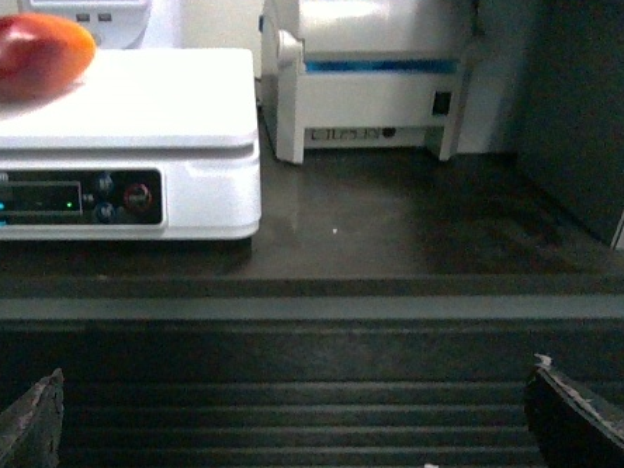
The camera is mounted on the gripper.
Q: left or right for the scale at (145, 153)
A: left
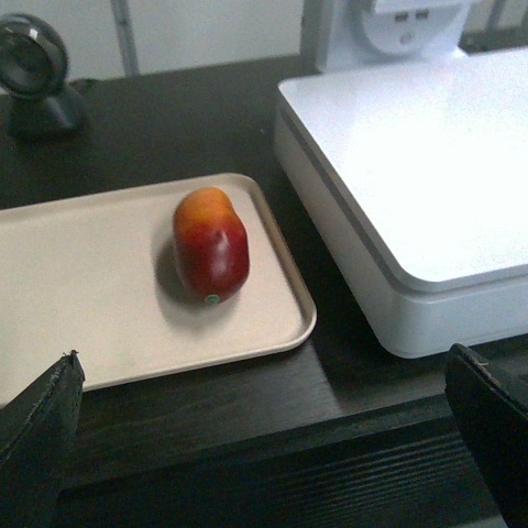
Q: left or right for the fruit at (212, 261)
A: left
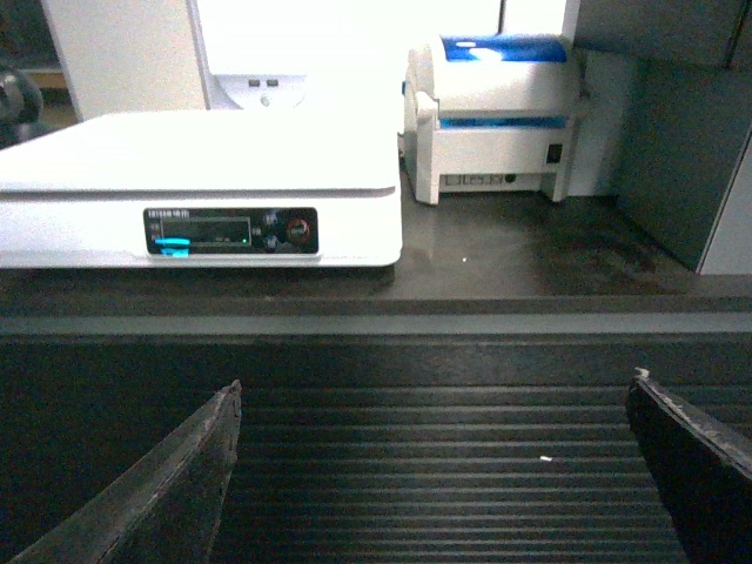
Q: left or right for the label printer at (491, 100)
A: right
